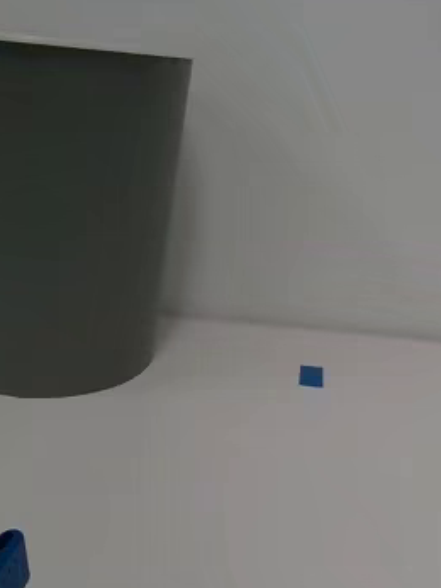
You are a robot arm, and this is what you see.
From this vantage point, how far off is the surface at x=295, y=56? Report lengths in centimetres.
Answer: ~55 cm
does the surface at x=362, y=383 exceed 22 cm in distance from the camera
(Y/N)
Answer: Y
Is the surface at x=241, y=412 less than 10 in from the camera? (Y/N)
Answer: N
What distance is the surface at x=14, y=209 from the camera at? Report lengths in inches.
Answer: ~16 in
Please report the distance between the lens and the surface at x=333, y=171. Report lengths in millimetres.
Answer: ~584 mm
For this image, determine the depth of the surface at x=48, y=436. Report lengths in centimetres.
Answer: ~42 cm
